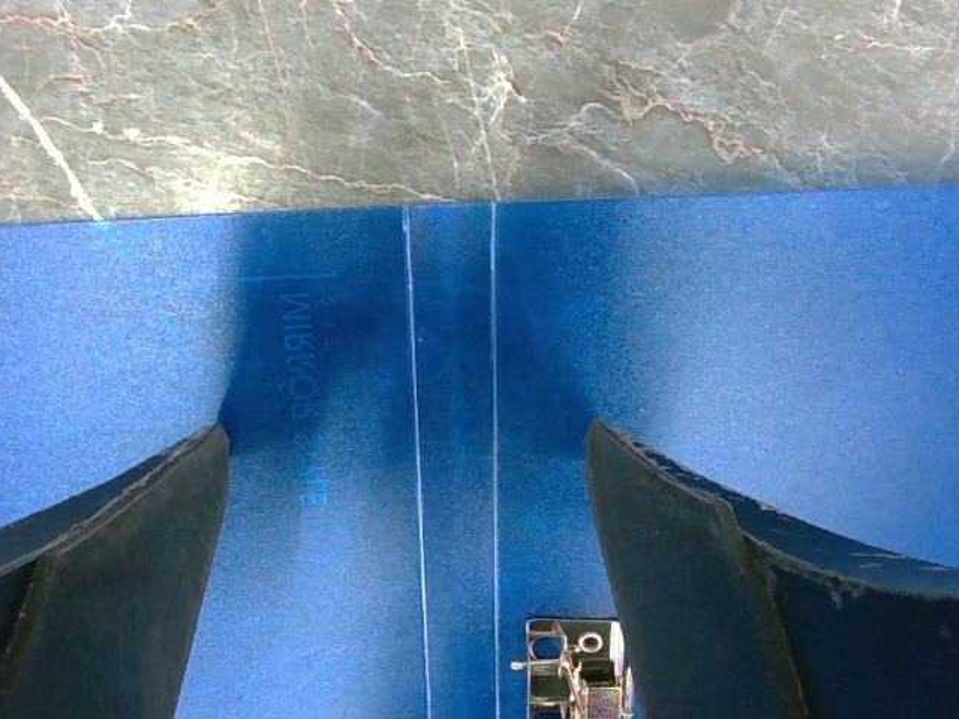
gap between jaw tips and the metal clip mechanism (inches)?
2.9
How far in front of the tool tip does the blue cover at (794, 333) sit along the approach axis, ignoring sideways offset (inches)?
0.6
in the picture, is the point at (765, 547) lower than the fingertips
yes
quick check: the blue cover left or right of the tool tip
right
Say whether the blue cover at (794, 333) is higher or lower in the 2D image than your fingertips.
higher
